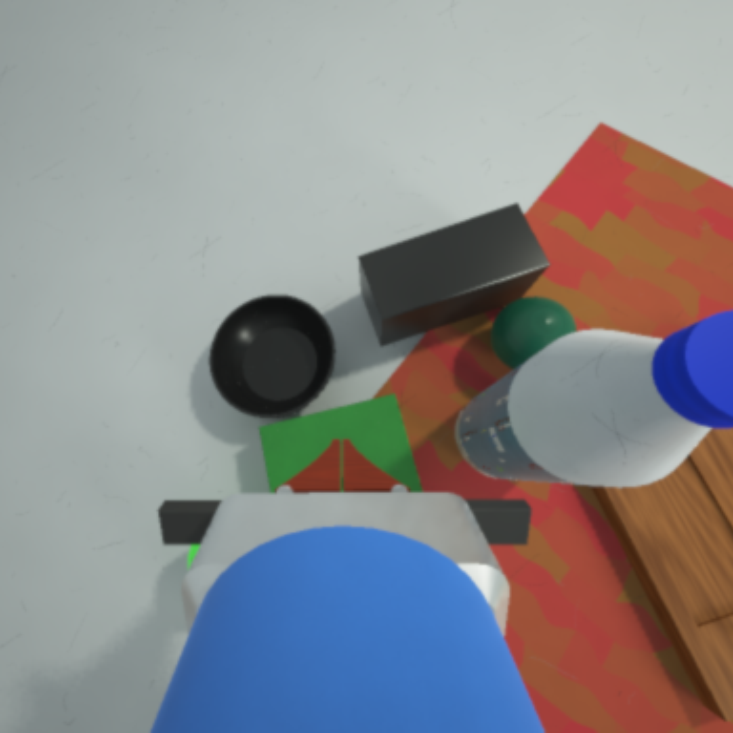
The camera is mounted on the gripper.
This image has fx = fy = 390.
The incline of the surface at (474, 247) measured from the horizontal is 0°.
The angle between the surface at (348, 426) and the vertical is 90°.
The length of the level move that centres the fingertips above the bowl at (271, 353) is 10.1 centimeters.
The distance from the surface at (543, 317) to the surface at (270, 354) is 20.7 centimeters.
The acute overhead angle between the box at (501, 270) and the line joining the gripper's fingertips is 17°.
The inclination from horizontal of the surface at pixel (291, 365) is 0°.
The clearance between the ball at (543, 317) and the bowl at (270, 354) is 11.7 centimeters.
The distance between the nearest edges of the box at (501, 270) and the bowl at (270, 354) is 3.5 centimeters.
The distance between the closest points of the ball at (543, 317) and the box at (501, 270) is 0.8 centimeters.
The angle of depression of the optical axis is 75°.
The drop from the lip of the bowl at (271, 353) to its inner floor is 2.8 centimeters.
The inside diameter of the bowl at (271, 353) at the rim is 9.5 centimeters.
